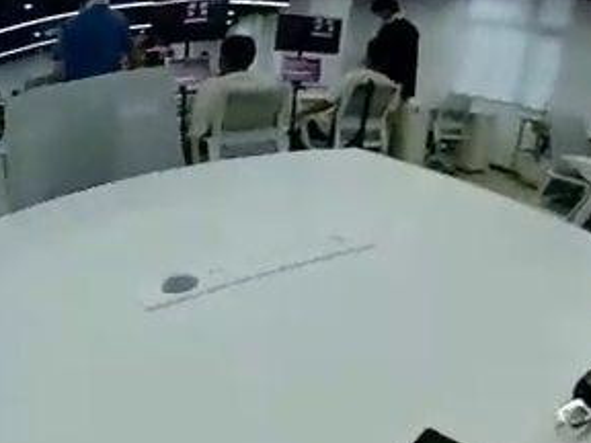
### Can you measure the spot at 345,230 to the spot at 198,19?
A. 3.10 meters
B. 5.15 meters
A.

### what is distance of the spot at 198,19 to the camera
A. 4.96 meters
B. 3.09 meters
B.

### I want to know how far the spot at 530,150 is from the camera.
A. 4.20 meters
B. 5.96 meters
A.

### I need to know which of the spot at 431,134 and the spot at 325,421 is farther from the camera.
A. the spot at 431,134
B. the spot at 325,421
A.

